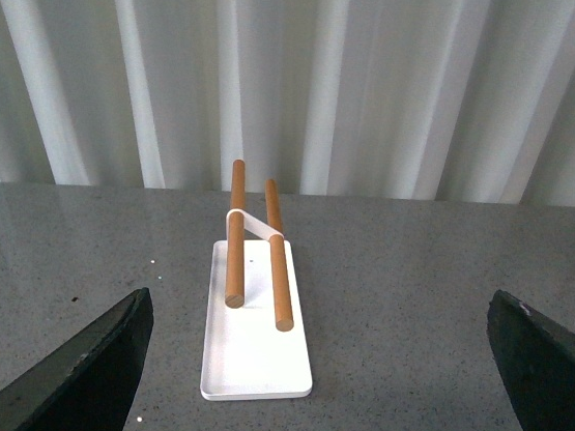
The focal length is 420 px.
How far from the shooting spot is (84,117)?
681 mm

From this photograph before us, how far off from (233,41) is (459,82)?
34.3 centimetres

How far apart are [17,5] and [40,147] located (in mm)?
249

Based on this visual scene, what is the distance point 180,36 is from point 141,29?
6.5 centimetres

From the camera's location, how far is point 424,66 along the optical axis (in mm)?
632

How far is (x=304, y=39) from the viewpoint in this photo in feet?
2.045

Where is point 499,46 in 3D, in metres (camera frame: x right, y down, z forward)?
(0.320, -0.255, 0.627)

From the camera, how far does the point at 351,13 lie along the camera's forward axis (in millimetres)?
578

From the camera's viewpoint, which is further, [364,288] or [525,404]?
[364,288]

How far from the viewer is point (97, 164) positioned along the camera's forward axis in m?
0.738

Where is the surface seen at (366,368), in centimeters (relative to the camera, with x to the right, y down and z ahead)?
(8.0, 15.5, 41.8)

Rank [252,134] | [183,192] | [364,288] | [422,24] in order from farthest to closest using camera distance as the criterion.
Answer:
[183,192] > [252,134] > [422,24] > [364,288]

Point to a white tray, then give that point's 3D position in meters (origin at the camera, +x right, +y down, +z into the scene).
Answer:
(256, 370), at (-0.031, 0.153, 0.405)

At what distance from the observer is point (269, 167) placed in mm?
735

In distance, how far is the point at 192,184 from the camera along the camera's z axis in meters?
0.770

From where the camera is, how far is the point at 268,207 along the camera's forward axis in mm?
467

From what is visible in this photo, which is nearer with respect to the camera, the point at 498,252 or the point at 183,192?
the point at 498,252

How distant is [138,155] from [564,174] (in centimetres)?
76.3
